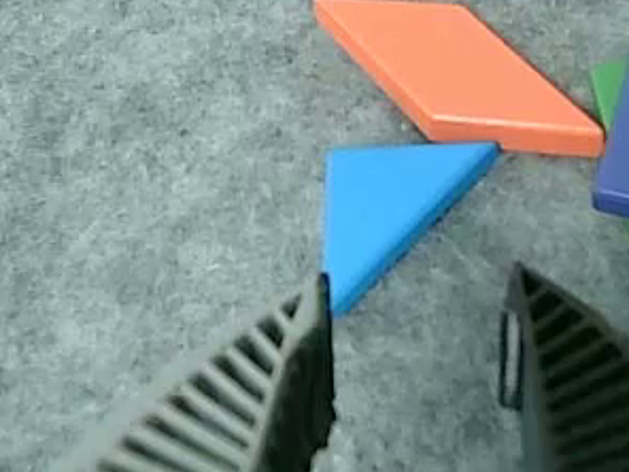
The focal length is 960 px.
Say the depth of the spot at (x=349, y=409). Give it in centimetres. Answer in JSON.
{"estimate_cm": 17.2}

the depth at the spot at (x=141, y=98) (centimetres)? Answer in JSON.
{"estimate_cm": 20.2}

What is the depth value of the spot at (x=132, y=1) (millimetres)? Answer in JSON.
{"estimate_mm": 212}

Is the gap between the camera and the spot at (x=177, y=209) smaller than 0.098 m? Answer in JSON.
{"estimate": false}

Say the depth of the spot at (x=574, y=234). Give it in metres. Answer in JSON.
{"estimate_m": 0.172}

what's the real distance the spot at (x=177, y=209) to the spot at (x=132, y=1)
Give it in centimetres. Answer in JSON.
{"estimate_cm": 5.3}

